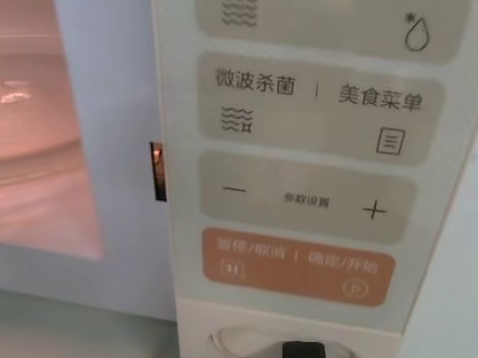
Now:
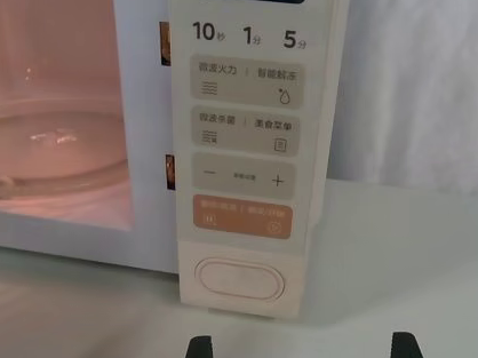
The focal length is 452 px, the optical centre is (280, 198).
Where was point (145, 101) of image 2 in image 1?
[96, 41]
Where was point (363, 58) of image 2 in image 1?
out of view
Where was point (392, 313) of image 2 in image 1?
out of view
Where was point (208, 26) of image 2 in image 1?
out of view
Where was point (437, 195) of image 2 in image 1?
out of view
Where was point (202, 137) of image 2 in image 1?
[222, 121]
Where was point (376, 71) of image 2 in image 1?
hidden
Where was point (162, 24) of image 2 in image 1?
out of view
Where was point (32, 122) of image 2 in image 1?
out of view
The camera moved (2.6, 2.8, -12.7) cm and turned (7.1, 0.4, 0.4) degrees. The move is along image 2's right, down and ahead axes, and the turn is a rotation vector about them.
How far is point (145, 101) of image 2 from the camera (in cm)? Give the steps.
Match in image 1: (96, 41)
Lens distortion: small
Without the rotation = (96, 41) rotated by (-7.1, -0.4, -0.4) degrees = (98, 102)
Disparity in x = 98 - 145 = -47 px
Pixels from centre = 98 - 280 = -182 px
Depth = (focal length * move right - pixels from centre * move ahead) / disparity = (452 * 2.6 - (-182) * (-12.7)) / (-47) = (1175.2 - 2311.4) / (-47) = -1136.2 / (-47) = 24.2 cm
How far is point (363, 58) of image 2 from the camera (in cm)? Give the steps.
Match in image 1: out of view, so can't triangulate
Estimated depth ≈ 52.7 cm
